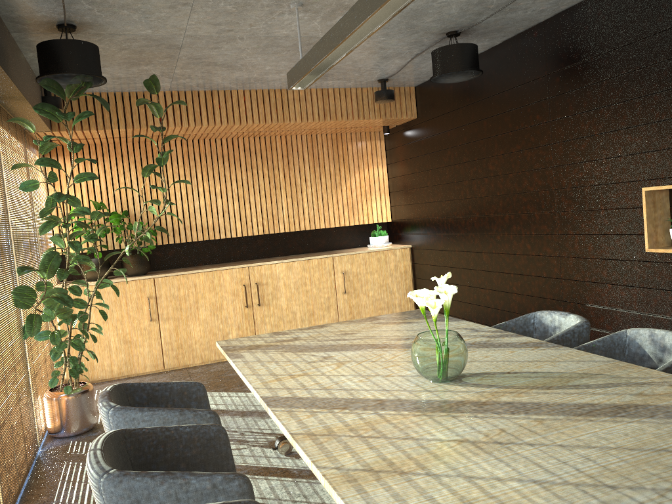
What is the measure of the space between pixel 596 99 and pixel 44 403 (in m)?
5.70

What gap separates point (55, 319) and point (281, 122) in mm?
3670

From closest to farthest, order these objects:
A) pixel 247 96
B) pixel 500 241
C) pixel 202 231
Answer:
pixel 500 241, pixel 247 96, pixel 202 231

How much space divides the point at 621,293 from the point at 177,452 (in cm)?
396

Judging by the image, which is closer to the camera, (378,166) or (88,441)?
(88,441)

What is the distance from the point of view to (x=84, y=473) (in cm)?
456

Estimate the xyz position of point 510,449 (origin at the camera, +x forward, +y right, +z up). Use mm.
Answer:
(2111, 634, -718)

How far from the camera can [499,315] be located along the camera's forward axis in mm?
6785

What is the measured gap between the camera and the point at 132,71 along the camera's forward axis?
19.7 ft

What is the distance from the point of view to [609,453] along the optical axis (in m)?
2.01

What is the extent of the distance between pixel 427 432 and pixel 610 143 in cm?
367

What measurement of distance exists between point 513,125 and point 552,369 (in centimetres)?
376

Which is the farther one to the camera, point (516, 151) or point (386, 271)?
point (386, 271)

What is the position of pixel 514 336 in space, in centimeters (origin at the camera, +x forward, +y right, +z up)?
(383, 118, -56)

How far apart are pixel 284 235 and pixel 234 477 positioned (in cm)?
668

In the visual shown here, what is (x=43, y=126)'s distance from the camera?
248 inches

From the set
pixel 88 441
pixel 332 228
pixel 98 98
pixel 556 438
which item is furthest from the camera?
pixel 332 228

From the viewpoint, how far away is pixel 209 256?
28.0 feet

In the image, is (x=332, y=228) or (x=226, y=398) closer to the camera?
(x=226, y=398)

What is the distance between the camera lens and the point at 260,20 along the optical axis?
4840mm

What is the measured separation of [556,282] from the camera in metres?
5.80

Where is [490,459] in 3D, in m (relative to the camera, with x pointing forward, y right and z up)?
(2.05, 0.55, -0.73)

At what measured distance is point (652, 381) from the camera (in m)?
2.70
